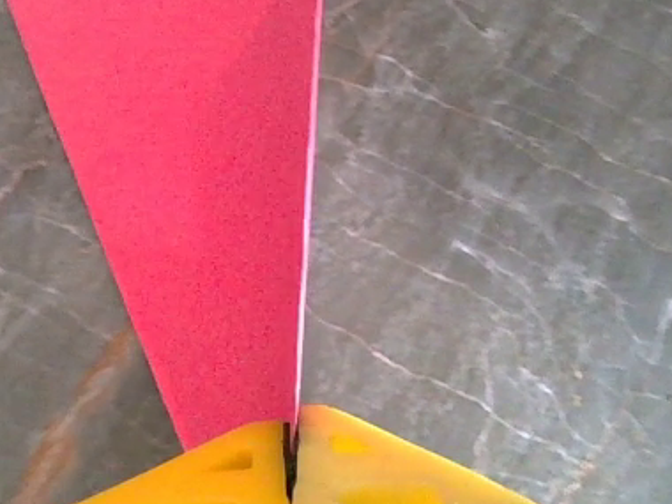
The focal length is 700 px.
What distance is pixel 204,34 from the camera at (cm)?
Answer: approx. 13.2 cm
what's the real distance pixel 204,34 to pixel 430,53
Report lengths in cm.
Answer: approx. 4.7 cm
Next: depth of pixel 430,53 minus depth of pixel 85,343. Report lengths in cm.
Answer: approx. 2.8 cm
Compute the norm of the vector from pixel 510,405 to pixel 85,343. Report lengths in cm.
Answer: approx. 7.7 cm
Measure the straight-line distance from pixel 34,239 to pixel 501,450. Report lengths in cm.
Answer: approx. 9.1 cm
How far back from the lens is pixel 501,450 (cm)?
Answer: approx. 13.0 cm
Given pixel 651,273 and pixel 34,239, return the one farther from the camera.
Answer: pixel 651,273
